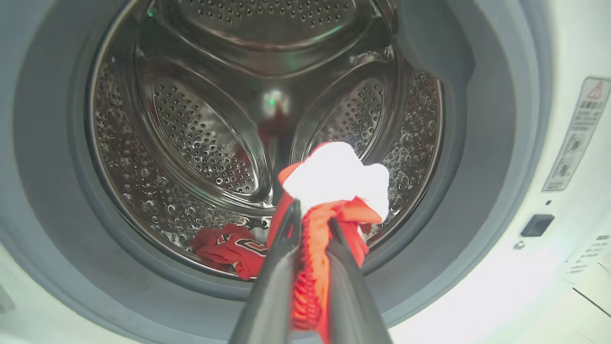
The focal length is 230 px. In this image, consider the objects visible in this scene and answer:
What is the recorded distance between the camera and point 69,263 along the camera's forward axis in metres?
0.155

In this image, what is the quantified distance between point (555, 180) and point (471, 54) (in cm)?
11.8

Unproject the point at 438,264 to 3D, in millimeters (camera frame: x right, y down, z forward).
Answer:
(98, 59, 171)

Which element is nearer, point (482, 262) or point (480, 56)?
point (480, 56)

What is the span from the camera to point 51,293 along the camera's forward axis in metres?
0.133

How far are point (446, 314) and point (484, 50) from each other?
0.700 ft

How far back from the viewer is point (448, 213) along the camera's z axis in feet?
0.520

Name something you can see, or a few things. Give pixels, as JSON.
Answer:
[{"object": "steel drum", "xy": [215, 119]}]

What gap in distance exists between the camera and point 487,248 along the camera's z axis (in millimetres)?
174

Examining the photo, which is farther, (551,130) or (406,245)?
(406,245)

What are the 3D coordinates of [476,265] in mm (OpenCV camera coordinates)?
(137, 65, 184)

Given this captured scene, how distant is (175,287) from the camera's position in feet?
0.679

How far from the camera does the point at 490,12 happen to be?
8.6cm

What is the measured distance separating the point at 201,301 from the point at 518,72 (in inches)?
10.49

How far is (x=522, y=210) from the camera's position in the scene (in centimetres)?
16.4

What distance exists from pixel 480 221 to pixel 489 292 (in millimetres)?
89

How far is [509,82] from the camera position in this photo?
0.334ft

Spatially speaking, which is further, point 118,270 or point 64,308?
point 118,270
